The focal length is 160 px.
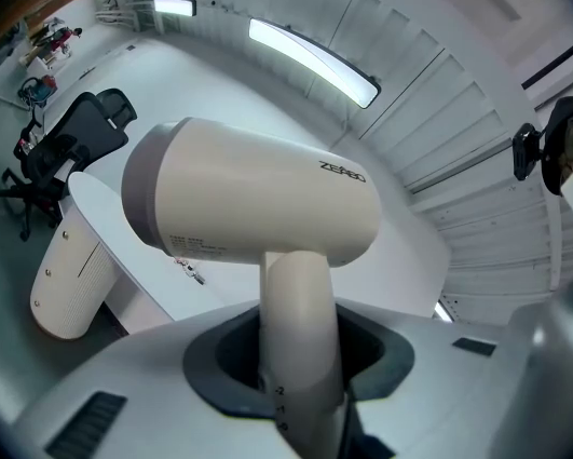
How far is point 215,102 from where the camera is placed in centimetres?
114.5

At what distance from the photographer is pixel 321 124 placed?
4.321 ft

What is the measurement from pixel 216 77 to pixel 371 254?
2238 mm

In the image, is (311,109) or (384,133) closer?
(384,133)

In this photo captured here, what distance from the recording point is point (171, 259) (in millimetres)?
812

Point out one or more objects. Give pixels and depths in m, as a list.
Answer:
- hair dryer (260, 199): 0.077 m

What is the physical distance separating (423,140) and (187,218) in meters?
1.658

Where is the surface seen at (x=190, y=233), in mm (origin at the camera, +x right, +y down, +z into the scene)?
(-50, 3, 79)

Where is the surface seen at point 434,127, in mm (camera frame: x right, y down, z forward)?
(1144, -774, 847)

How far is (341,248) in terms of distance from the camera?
0.097 meters

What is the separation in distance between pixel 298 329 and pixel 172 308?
3.413 feet

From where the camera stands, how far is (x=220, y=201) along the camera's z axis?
0.074 meters

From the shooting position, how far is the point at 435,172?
1.098m

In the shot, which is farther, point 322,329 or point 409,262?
point 409,262

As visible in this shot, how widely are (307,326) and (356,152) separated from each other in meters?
1.611

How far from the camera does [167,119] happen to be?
3.375 feet

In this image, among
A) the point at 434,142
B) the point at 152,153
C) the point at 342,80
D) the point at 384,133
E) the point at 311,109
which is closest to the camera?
the point at 152,153

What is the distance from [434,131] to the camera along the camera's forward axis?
865 mm
